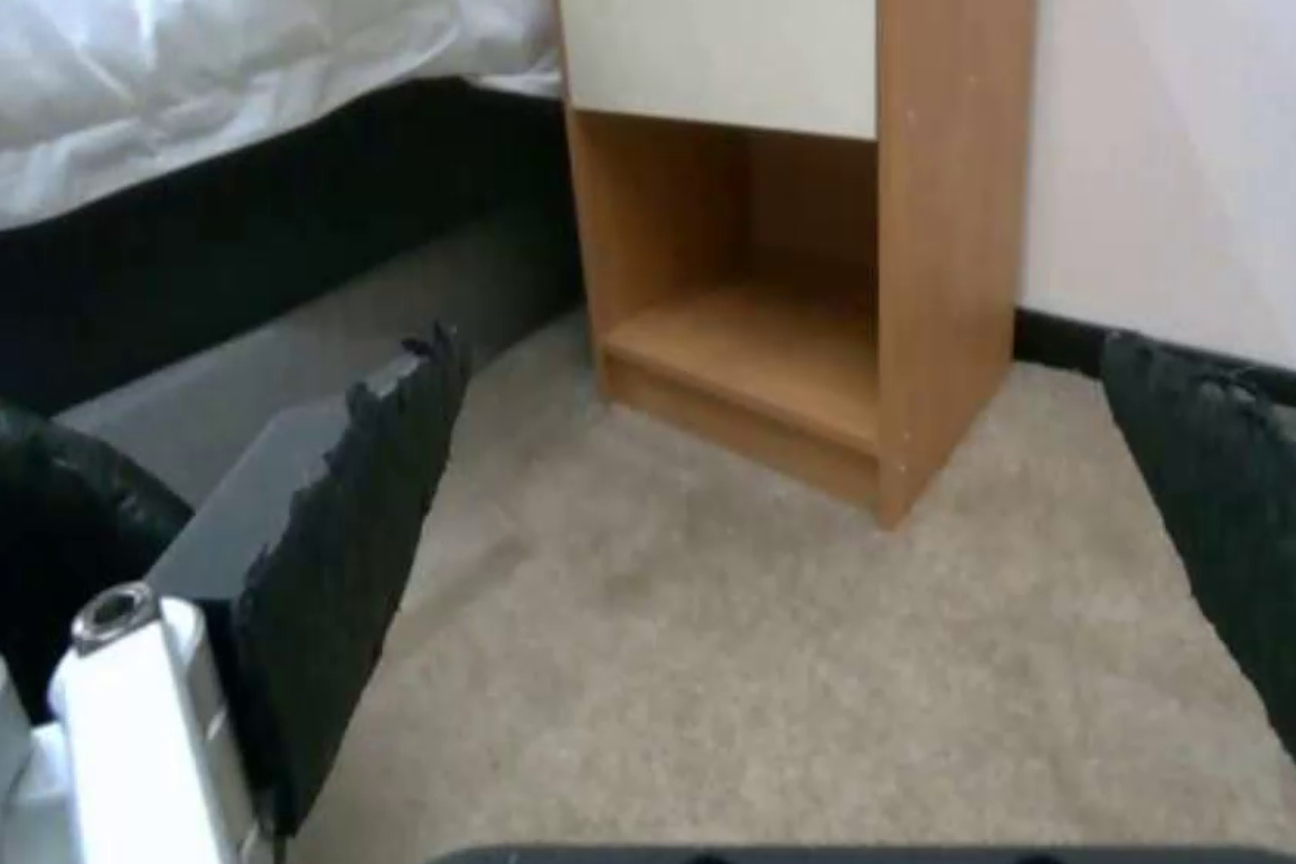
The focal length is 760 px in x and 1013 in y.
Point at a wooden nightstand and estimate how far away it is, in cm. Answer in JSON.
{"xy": [797, 30], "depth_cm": 61.7}
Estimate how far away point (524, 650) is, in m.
0.64
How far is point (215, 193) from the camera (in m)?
0.64
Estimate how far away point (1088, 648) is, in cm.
57.7
